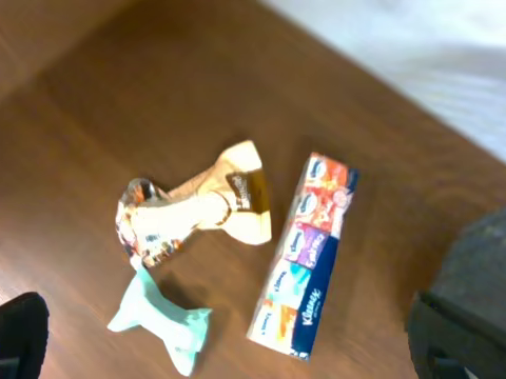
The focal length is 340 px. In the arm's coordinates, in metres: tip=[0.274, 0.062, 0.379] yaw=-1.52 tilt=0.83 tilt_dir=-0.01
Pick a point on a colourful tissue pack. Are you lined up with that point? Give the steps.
Colourful tissue pack: pixel (287, 315)
Going straight down, the gripper lands at: (217, 320)
Error right in the picture: about 0.082 m
Error up in the picture: about 0.007 m
Picture right, in the arm's axes = (cos(yaw), sin(yaw)) = (cos(-1.52), sin(-1.52)) = (0.051, -0.999)
Picture up, in the arm's axes = (-sin(yaw), cos(yaw)) = (0.999, 0.051)
Move = error right * picture right + error up * picture up = 0.082 * (0.051, -0.999) + 0.007 * (0.999, 0.051) = (0.011, -0.082) m
Goal = tip + move = (0.274, 0.062) + (0.011, -0.082) = (0.285, -0.020) m
Distance to move = sqrt(0.011^2 + (-0.082)^2) = 0.083 m
Lined up (within 0.02 m)? 0.083 >= 0.02, so no
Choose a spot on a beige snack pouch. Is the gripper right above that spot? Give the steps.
Beige snack pouch: pixel (219, 200)
Going straight down, the gripper lands at: (217, 320)
Error right in the picture: about -0.003 m
Error up in the picture: about 0.157 m
Picture right, in the arm's axes = (cos(yaw), sin(yaw)) = (cos(-1.52), sin(-1.52)) = (0.051, -0.999)
Picture up, in the arm's axes = (-sin(yaw), cos(yaw)) = (0.999, 0.051)
Move = error right * picture right + error up * picture up = -0.003 * (0.051, -0.999) + 0.157 * (0.999, 0.051) = (0.157, 0.011) m
Goal = tip + move = (0.274, 0.062) + (0.157, 0.011) = (0.431, 0.073) m
Distance to move = sqrt(0.157^2 + 0.011^2) = 0.157 m
Lined up (within 0.02 m)? 0.157 >= 0.02, so no
